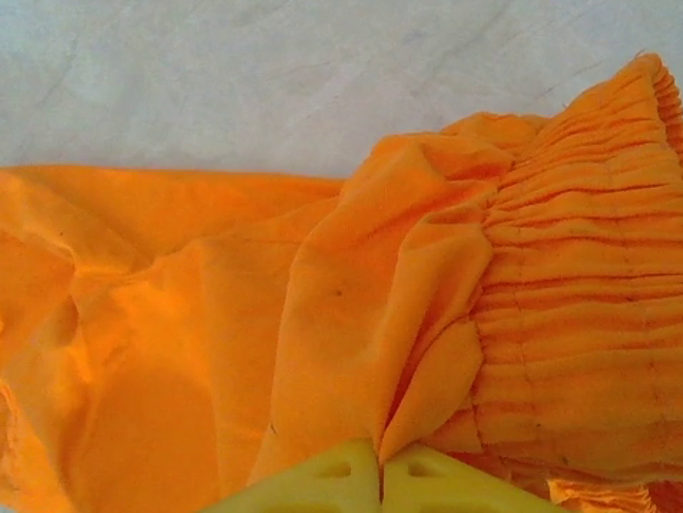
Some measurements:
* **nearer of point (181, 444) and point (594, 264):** Point (594, 264)
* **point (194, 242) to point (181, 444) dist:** 11.1 cm
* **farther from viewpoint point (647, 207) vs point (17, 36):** Point (17, 36)
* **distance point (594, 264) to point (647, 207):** 1.4 cm
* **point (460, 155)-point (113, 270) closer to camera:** Point (460, 155)
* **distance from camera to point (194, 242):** 31.5 cm
